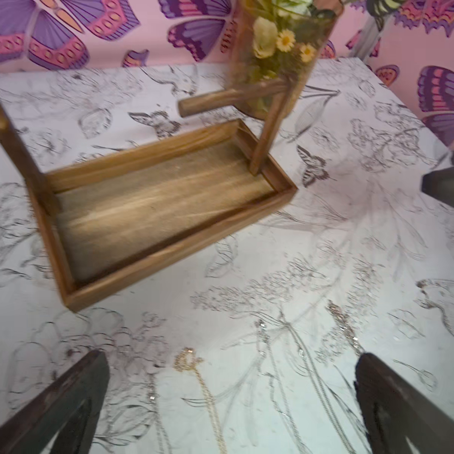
The jewelry display stand at pixel column 129, row 210 - right of the hand or not? True or false?
Answer:
false
